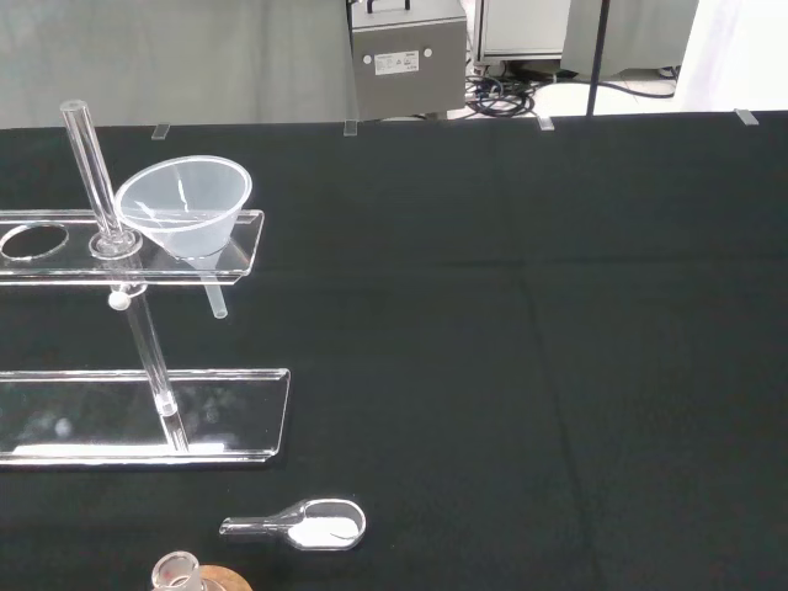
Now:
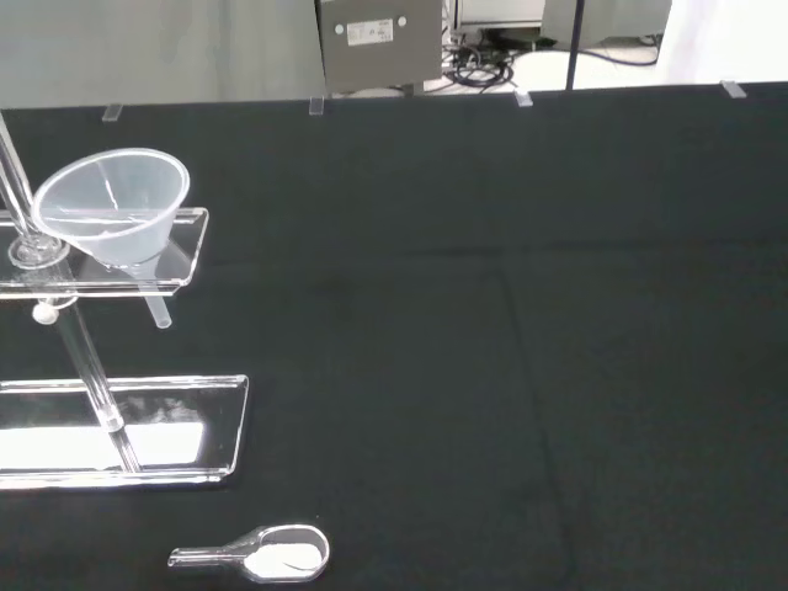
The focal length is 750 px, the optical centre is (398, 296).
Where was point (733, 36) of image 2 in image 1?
[748, 68]
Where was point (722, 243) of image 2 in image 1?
[733, 257]
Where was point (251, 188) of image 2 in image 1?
[290, 203]
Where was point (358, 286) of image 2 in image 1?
[390, 291]
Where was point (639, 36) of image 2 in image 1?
[658, 68]
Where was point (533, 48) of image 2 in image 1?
[554, 80]
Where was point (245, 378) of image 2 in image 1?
[287, 371]
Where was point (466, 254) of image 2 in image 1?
[490, 264]
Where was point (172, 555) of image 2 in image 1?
[224, 524]
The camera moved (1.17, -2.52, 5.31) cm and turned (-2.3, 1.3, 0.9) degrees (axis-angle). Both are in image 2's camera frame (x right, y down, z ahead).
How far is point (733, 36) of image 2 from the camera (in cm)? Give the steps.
Match in image 1: (748, 68)
Lens distortion: small
Corrected for the turn = (748, 68) rotated by (2.3, -1.3, -0.9) degrees = (728, 32)
Shift in x = 728 − 733 = -5 px, too small to triangulate
Estimated depth ≈ 145.7 cm
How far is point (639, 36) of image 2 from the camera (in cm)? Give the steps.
Match in image 1: (658, 68)
Lens distortion: small
Corrected for the turn = (658, 68) rotated by (2.3, -1.3, -0.9) degrees = (639, 33)
Shift in y = 33 − 36 = -3 px, too small to triangulate
Estimated depth ≈ 213.1 cm
